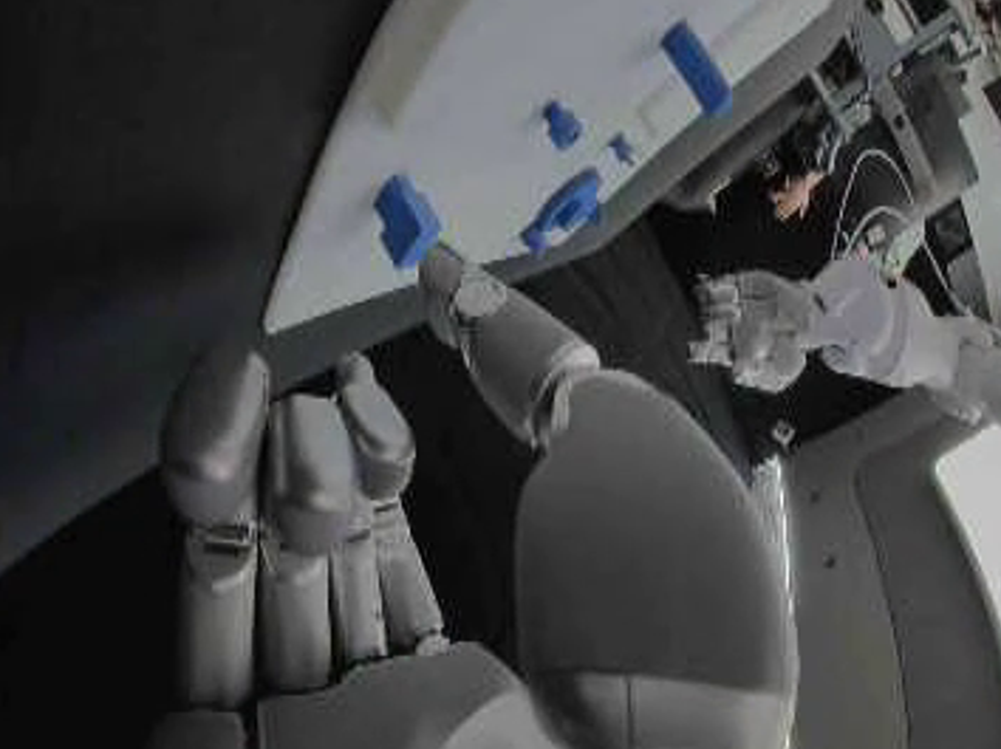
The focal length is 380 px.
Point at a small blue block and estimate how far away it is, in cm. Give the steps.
Location: (411, 230)
Edges: (382, 232), (429, 206)
Size in the image = √((429 - 382)² + (232 - 206)²) = 54 px
Physical size ≈ 1.8 cm
Depth = focal length · physical size / size in the image = 380 · 1.8 / 54 = 12.7 cm
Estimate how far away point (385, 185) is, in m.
0.125
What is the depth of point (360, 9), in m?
0.072
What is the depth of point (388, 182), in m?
0.124
